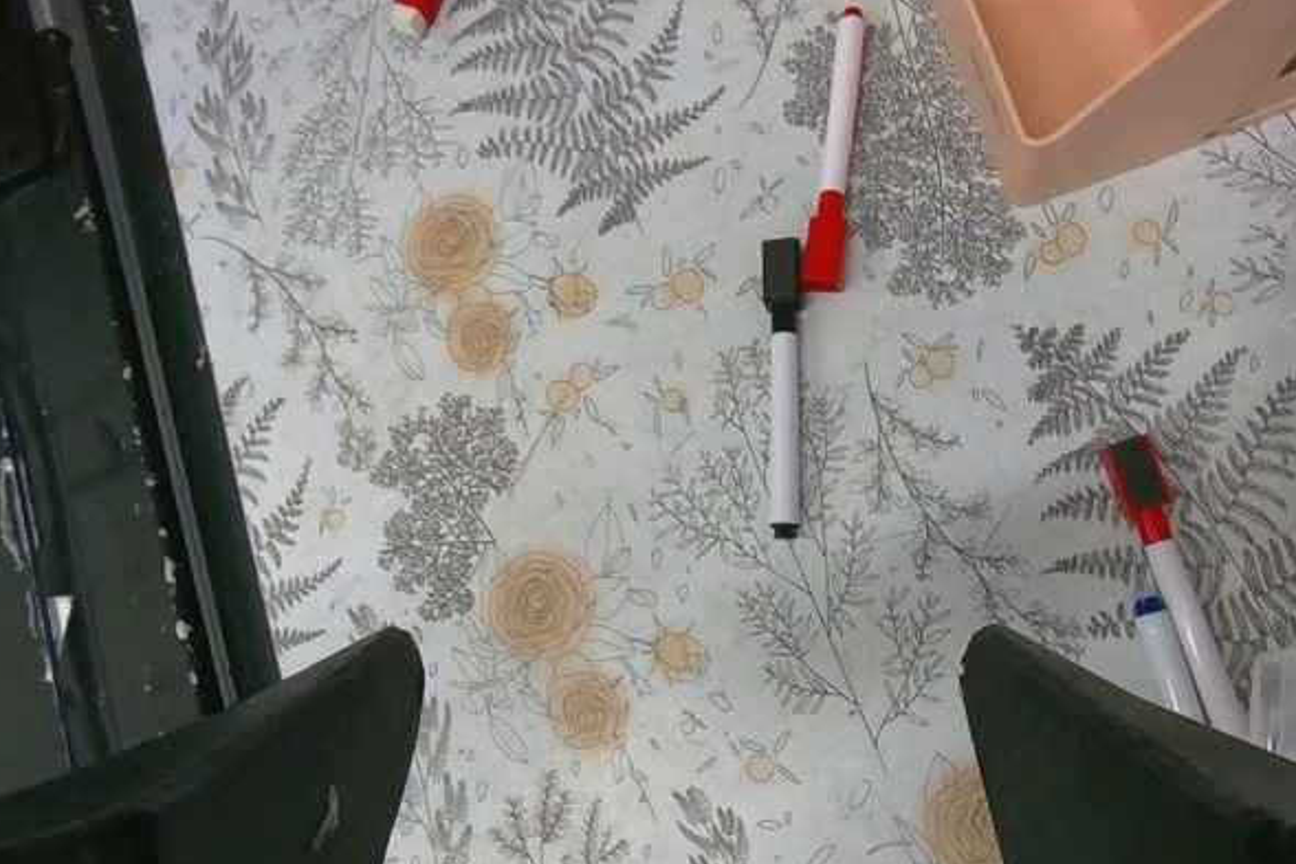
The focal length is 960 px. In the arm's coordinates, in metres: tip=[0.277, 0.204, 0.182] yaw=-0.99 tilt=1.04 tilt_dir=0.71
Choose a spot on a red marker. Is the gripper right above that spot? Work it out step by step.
Red marker: at (826, 251)
Going straight down, the gripper lands at: (811, 663)
Error right in the picture: about 0.010 m
Error up in the picture: about 0.139 m
Picture right, in the arm's axes = (cos(yaw), sin(yaw)) = (cos(-0.99), sin(-0.99)) = (0.549, -0.836)
Picture up, in the arm's axes = (-sin(yaw), cos(yaw)) = (0.836, 0.549)
Move = error right * picture right + error up * picture up = 0.010 * (0.549, -0.836) + 0.139 * (0.836, 0.549) = (0.122, 0.068) m
Target = tip + move = (0.277, 0.204) + (0.122, 0.068) = (0.399, 0.272) m
Distance to move = sqrt(0.122^2 + 0.068^2) = 0.140 m
Lined up (within 0.02 m)? 0.140 >= 0.02, so no
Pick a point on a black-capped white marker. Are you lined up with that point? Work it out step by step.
Black-capped white marker: at (780, 284)
Going straight down, the gripper lands at: (811, 663)
Error right in the picture: about -0.005 m
Error up in the picture: about 0.129 m
Picture right, in the arm's axes = (cos(yaw), sin(yaw)) = (cos(-0.99), sin(-0.99)) = (0.549, -0.836)
Picture up, in the arm's axes = (-sin(yaw), cos(yaw)) = (0.836, 0.549)
Move = error right * picture right + error up * picture up = -0.005 * (0.549, -0.836) + 0.129 * (0.836, 0.549) = (0.105, 0.075) m
Target = tip + move = (0.277, 0.204) + (0.105, 0.075) = (0.382, 0.279) m
Distance to move = sqrt(0.105^2 + 0.075^2) = 0.129 m
Lined up (within 0.02 m)? 0.129 >= 0.02, so no
